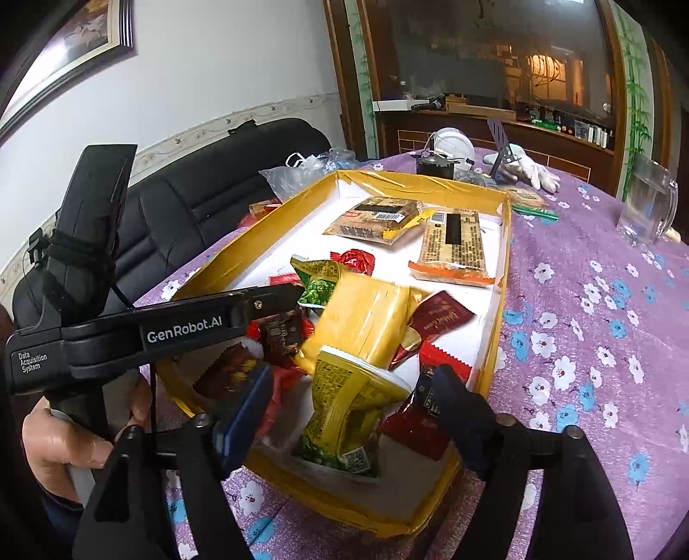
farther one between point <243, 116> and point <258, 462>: Point <243, 116>.
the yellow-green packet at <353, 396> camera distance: 11.9 centimeters.
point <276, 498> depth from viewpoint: 10.8 centimeters.
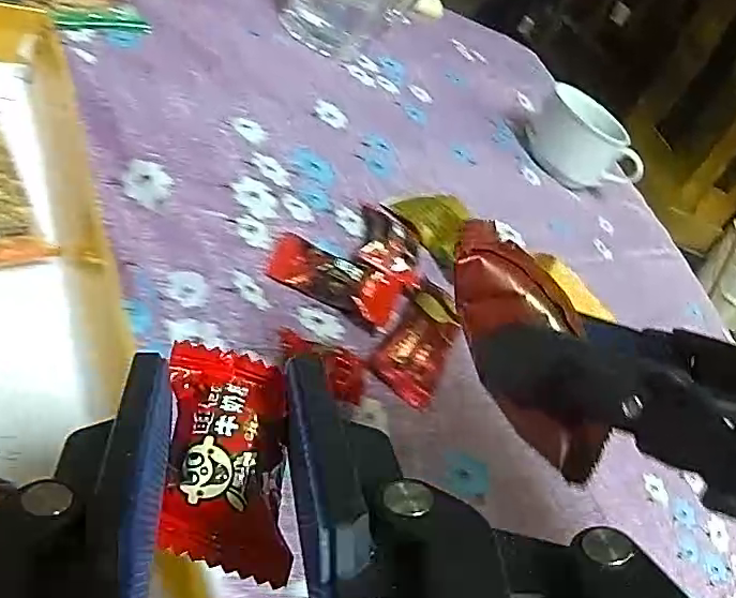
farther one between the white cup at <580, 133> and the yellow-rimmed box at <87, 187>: The white cup.
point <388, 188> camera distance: 41.5 centimeters.
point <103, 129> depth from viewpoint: 30.1 centimeters.
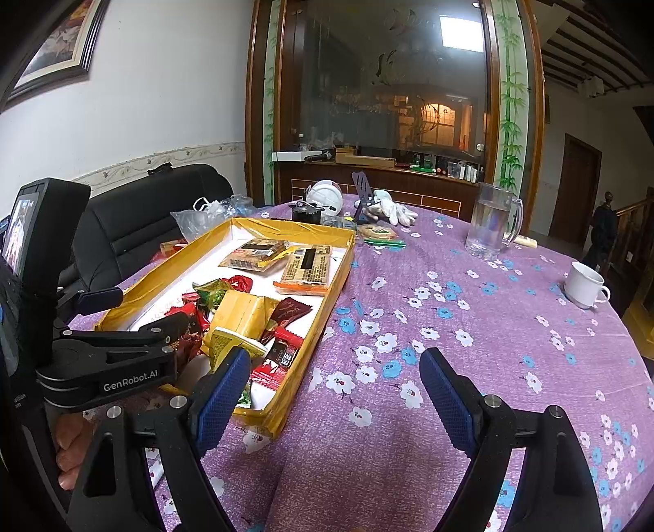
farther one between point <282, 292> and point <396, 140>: Point <396, 140>.
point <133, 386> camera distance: 8.9 centimeters.
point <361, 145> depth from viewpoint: 135.6 centimeters.
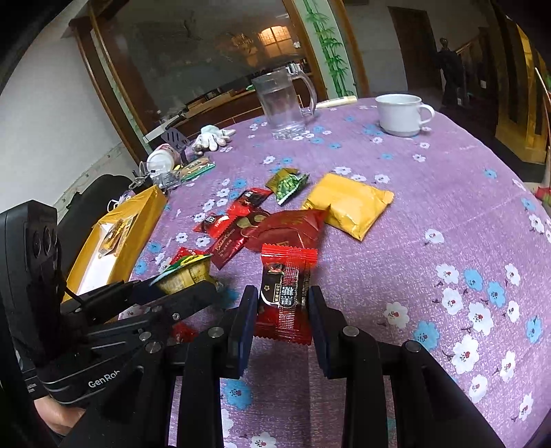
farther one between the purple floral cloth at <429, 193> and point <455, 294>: The purple floral cloth at <429, 193>.
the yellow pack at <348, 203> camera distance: 18.1 centimeters.
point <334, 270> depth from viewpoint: 16.6 centimeters.
